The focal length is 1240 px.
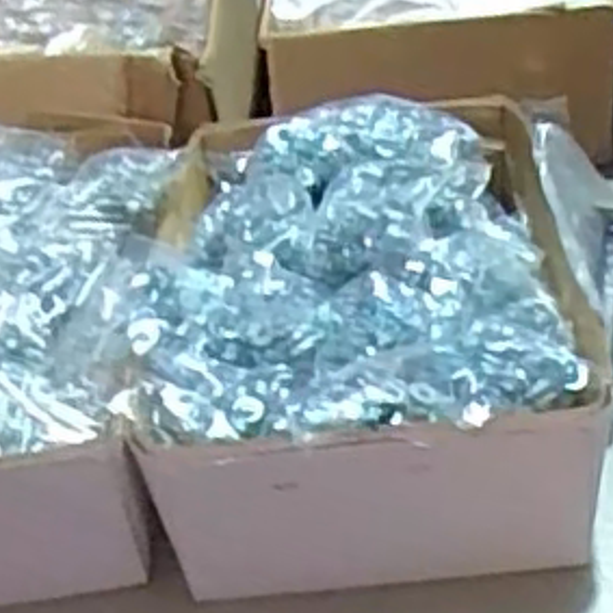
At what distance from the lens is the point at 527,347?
0.580 metres

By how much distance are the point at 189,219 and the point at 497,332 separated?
223mm

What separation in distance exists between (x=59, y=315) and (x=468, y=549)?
0.247m

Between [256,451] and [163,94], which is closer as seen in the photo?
[256,451]

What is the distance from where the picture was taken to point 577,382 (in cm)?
56.9

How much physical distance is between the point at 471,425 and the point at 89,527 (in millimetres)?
190

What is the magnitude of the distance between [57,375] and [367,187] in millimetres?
196

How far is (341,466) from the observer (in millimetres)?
561

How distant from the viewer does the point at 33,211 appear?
725 millimetres

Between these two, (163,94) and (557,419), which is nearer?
(557,419)

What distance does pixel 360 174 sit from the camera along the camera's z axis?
692 millimetres

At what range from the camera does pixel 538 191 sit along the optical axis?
681 mm

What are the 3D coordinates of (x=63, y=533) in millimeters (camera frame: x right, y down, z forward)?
(-116, 109, 601)

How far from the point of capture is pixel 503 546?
591mm

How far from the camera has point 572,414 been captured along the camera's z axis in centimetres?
55.5

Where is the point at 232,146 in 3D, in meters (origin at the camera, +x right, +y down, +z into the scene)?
(-0.045, -0.099, 0.761)

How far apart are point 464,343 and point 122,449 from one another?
0.167m

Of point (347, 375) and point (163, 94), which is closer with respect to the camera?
point (347, 375)

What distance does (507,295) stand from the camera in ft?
2.100

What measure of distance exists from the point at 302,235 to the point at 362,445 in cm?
16.0

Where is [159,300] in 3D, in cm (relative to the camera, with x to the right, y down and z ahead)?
(-7.5, -0.3, 63.7)
